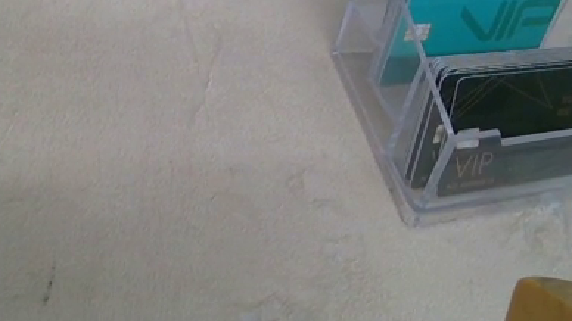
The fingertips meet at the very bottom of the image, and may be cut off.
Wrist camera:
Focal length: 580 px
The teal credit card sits 20.5 cm from the gripper's fingertips.
